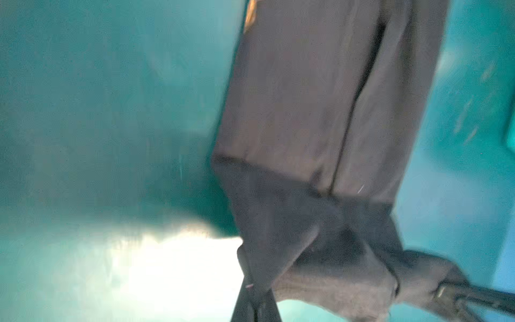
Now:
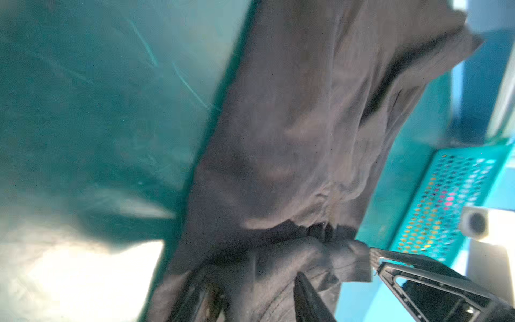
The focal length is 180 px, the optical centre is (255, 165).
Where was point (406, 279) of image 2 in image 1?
out of view
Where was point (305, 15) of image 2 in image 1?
out of view
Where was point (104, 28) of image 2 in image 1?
out of view
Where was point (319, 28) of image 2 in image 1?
out of view
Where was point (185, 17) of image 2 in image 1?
out of view
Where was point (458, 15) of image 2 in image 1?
out of view
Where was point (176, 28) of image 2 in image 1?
out of view
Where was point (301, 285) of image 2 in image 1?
on the gripper
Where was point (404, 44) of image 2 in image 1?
out of view
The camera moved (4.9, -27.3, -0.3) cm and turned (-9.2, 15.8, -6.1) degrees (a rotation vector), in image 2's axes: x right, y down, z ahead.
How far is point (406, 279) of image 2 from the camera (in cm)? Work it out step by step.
Match in image 1: out of view, so can't triangulate
Depth ≈ 18.6 cm
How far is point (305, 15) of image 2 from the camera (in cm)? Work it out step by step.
Match in image 1: out of view, so can't triangulate
Depth ≈ 8.9 cm
